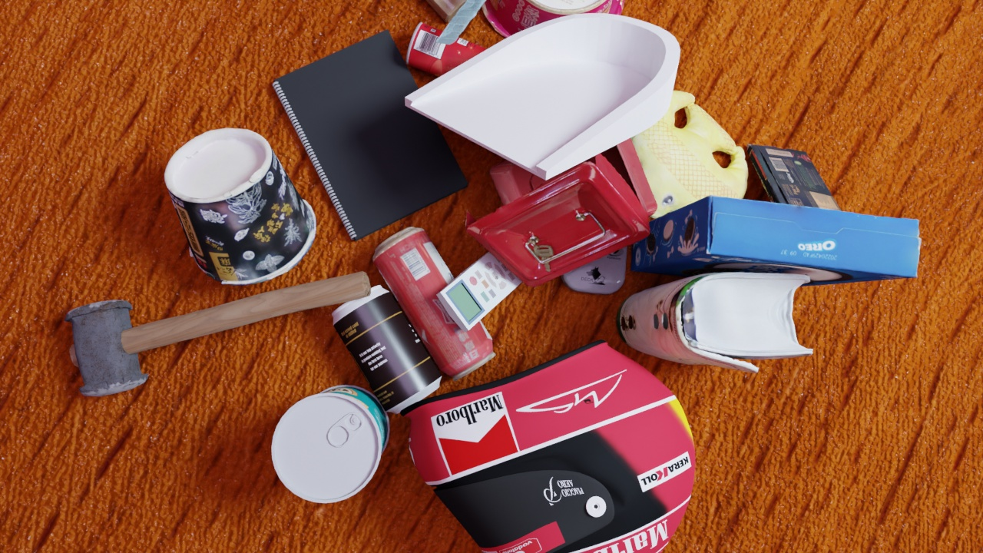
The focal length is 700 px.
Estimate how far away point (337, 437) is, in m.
0.667
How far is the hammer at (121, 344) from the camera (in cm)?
73.9
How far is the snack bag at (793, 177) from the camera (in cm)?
80.4
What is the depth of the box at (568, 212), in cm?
75.7
